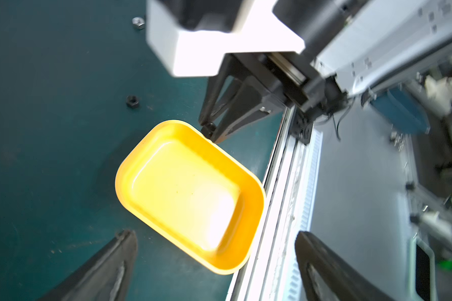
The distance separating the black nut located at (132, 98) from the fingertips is 34 cm.
